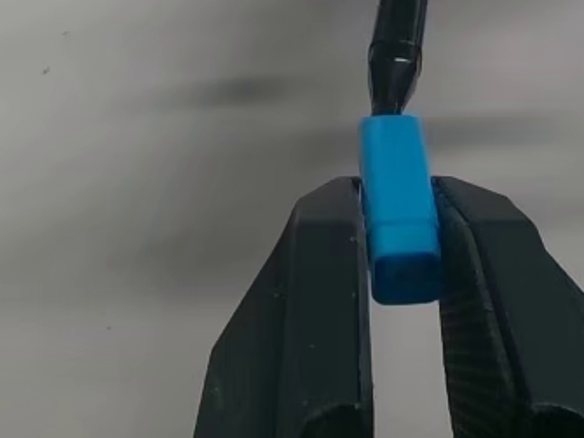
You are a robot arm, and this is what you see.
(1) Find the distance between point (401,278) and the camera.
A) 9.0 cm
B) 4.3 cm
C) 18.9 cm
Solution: A
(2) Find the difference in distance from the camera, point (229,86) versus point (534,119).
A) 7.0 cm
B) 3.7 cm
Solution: B
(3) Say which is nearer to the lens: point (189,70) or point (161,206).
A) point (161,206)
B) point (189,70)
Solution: A
